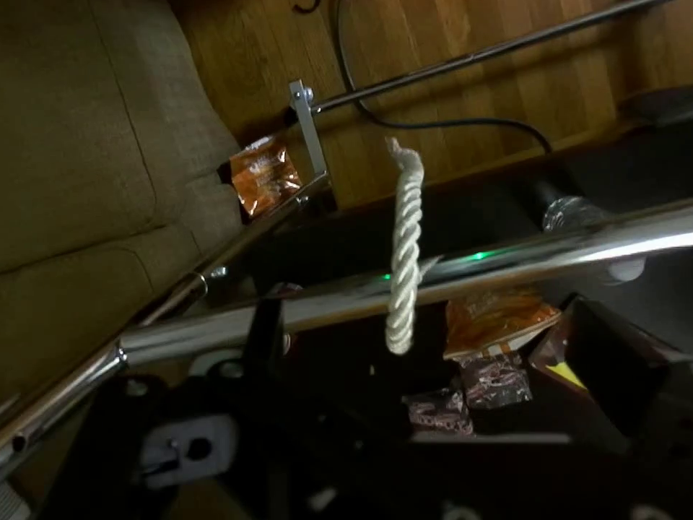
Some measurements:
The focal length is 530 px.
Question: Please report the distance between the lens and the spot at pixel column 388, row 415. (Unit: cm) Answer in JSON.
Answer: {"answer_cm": 74.0}

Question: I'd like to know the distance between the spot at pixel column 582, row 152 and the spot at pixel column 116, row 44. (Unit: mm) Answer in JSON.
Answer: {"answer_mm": 604}

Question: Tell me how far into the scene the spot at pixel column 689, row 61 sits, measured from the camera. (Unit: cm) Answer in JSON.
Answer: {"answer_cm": 98.0}

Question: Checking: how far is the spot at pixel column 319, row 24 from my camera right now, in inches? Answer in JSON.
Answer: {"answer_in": 40.7}

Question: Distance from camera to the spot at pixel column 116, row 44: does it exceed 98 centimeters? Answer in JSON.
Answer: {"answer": false}

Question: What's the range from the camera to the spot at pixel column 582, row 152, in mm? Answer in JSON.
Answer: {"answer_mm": 626}

